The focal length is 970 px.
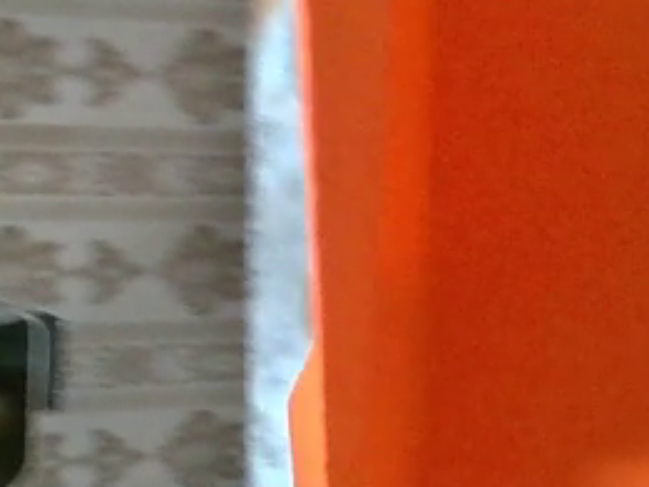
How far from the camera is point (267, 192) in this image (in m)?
0.621

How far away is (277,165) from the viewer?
601 millimetres

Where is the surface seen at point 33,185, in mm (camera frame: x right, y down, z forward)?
(-200, -40, 673)

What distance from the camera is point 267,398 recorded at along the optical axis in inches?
24.65

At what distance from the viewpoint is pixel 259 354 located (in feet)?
2.121

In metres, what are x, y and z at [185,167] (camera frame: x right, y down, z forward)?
(-0.100, -0.054, 0.703)

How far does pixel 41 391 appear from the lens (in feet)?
0.688

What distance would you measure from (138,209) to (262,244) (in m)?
0.113

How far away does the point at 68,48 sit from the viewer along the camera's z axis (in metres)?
0.669

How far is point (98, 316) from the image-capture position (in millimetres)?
697

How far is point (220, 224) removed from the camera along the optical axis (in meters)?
0.716

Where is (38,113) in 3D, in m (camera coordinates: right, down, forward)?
(-0.195, -0.089, 0.668)

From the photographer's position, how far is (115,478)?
0.715 meters

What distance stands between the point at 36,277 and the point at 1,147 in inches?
3.61
